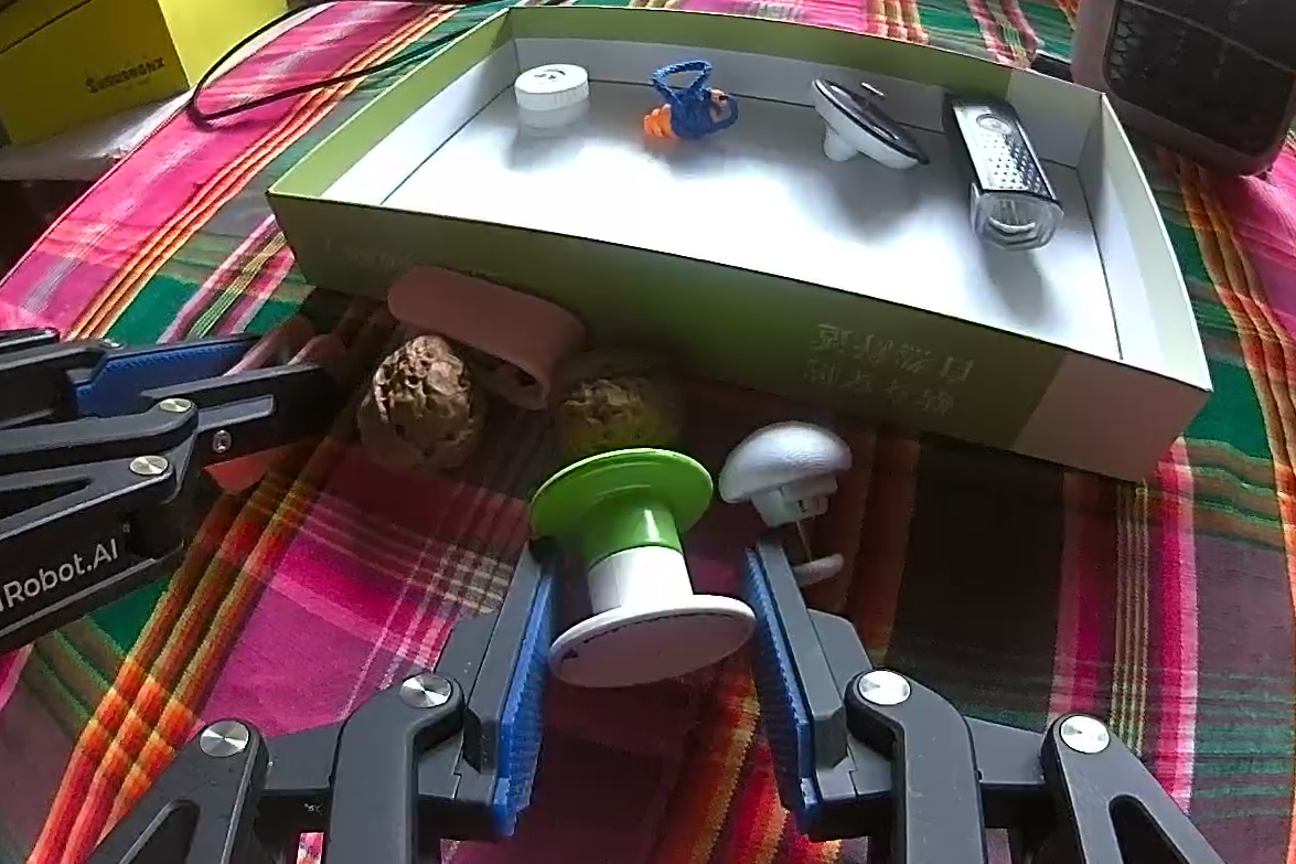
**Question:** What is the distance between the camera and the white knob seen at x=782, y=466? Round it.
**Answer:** 12 cm

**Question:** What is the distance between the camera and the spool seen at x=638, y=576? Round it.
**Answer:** 10 cm

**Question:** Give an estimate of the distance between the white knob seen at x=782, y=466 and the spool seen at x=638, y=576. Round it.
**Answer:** 3 cm

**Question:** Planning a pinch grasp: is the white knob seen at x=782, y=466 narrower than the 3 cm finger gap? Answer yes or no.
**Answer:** yes

